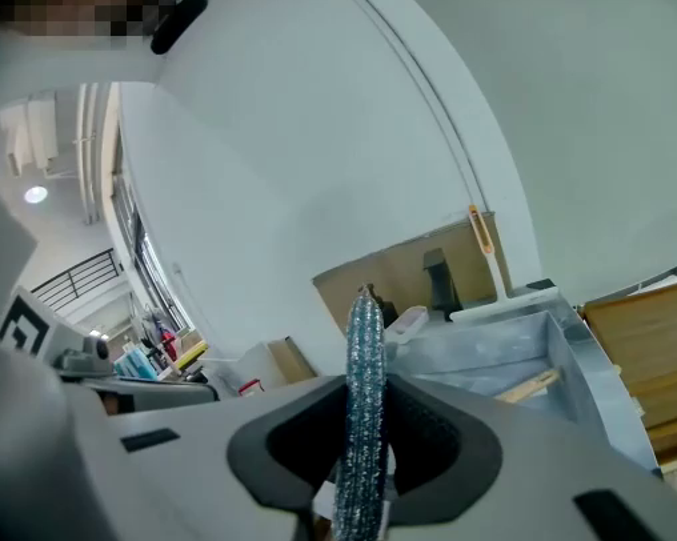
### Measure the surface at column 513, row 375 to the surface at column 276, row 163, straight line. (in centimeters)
91.8cm

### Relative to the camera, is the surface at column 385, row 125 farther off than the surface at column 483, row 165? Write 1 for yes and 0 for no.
1

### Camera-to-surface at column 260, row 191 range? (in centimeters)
73.8cm

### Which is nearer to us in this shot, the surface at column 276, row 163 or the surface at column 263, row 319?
the surface at column 276, row 163

